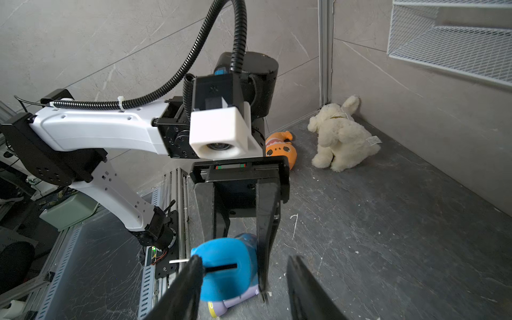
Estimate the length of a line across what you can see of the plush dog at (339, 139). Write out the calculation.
True span ≈ 21.0 cm
Edge pixels: (323, 106), (353, 166)
Apparent span = sqrt((353 - 323)^2 + (166 - 106)^2) = 67 px
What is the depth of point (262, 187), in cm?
15.9
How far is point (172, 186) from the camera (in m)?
0.735
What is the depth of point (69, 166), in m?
0.293
